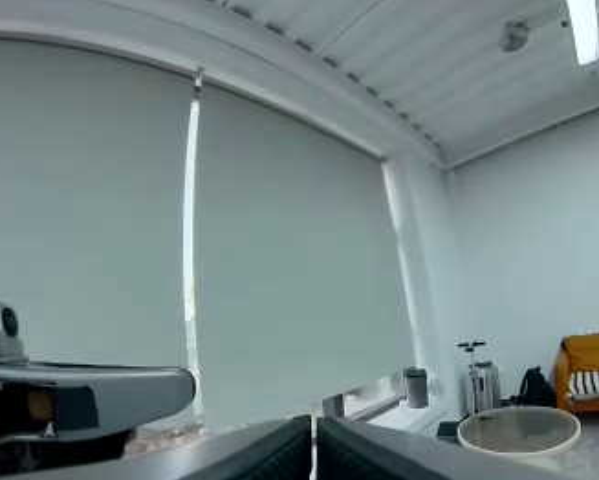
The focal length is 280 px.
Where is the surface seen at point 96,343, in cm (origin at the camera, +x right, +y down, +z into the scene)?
(-82.0, 38.8, 91.7)

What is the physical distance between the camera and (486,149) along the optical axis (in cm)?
276.6

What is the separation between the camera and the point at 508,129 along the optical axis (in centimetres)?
256.4

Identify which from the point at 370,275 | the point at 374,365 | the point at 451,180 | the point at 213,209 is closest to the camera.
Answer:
the point at 213,209

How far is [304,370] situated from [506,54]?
2.898 metres

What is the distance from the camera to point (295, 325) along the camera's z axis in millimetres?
1490

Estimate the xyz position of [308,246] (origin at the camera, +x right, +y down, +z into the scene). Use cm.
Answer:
(5.7, 3.9, 174.0)

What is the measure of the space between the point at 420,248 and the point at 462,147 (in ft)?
5.415

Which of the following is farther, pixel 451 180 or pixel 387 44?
pixel 451 180

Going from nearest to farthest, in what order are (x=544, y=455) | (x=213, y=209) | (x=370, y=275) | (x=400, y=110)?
(x=544, y=455) → (x=213, y=209) → (x=370, y=275) → (x=400, y=110)

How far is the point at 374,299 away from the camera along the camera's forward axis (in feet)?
6.528

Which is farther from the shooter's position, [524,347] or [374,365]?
[524,347]

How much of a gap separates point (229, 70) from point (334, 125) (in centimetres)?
95.2

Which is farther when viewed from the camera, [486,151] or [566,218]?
[486,151]

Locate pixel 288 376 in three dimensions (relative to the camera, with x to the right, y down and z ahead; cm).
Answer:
(-6.3, 72.0, 134.9)

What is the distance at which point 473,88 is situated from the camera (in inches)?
87.15

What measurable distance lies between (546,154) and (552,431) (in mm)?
2761

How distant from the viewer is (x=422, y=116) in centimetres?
261.6

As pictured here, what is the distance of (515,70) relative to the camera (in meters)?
1.925

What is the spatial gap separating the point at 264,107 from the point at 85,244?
1.453 meters

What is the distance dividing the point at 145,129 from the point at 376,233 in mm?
1803

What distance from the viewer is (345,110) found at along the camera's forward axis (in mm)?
2216

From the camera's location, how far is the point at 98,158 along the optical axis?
1.144 m
